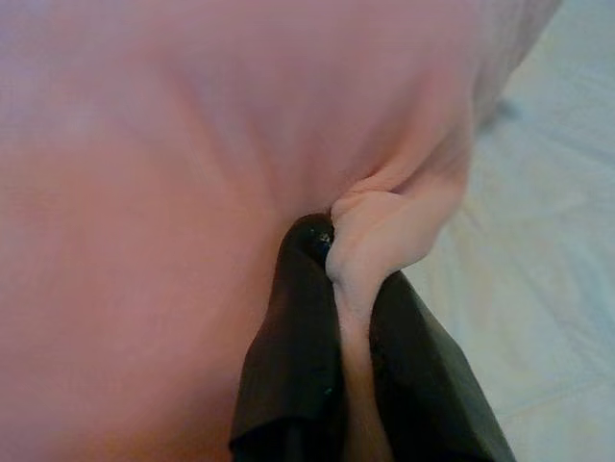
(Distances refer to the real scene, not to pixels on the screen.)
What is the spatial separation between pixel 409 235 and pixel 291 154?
3.5 cm

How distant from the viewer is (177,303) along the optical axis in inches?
3.28

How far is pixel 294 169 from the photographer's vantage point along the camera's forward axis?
97 millimetres

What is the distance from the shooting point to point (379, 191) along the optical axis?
0.091 meters

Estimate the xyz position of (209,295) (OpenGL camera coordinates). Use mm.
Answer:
(-22, -15, -86)

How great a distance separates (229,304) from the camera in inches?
3.38

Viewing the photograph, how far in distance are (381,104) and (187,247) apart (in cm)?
5.7

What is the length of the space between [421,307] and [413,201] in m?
0.033

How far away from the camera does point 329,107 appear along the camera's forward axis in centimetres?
9.6

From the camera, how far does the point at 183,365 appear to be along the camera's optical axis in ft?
0.258

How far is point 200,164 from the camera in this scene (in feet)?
0.311

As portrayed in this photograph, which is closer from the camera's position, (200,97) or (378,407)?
(378,407)

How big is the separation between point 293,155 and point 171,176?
0.098 feet

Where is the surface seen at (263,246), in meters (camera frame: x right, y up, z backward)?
(-0.011, -0.005, -0.094)

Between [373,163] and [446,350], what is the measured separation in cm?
5.0

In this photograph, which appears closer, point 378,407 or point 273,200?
point 378,407

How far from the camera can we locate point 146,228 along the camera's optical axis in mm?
87

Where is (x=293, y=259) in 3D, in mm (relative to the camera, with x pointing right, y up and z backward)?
(-3, -6, -77)

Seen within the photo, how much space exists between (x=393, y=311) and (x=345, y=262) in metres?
0.012

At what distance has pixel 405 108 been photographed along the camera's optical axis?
0.310ft

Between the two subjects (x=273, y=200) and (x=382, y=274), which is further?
(x=273, y=200)
